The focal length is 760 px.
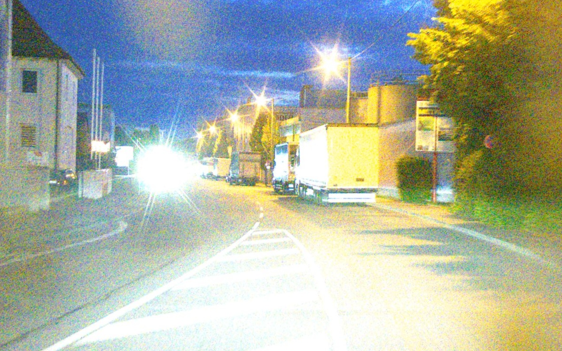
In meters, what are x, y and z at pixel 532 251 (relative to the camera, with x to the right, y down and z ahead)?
(5.15, 1.48, 15.37)

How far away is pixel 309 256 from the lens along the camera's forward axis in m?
14.8

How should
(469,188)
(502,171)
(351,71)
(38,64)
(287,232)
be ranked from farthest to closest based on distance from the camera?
1. (351,71)
2. (38,64)
3. (469,188)
4. (502,171)
5. (287,232)

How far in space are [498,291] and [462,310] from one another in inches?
70.8

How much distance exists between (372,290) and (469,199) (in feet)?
64.8

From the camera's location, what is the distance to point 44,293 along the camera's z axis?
402 inches

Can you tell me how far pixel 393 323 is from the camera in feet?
26.3

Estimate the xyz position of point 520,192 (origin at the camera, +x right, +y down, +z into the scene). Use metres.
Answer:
(6.62, 0.45, 20.80)

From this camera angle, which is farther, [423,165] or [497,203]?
[423,165]

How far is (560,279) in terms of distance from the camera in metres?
11.8

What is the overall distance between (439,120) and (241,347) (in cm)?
3152

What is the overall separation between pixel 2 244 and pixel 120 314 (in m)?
9.66

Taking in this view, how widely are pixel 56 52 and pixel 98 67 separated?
332 cm

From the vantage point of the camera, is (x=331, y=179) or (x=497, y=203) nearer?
(x=497, y=203)

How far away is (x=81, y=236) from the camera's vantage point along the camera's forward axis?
20.0 m

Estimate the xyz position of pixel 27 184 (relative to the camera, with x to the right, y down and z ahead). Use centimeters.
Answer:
(-847, 31, 2612)

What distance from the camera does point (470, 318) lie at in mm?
8390

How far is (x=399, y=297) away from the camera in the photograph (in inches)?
390

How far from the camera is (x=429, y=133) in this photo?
3722 cm

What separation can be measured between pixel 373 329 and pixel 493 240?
11.7m

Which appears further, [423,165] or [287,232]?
[423,165]

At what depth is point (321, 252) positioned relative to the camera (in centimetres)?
1560

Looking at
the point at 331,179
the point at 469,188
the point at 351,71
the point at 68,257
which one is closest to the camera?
the point at 68,257
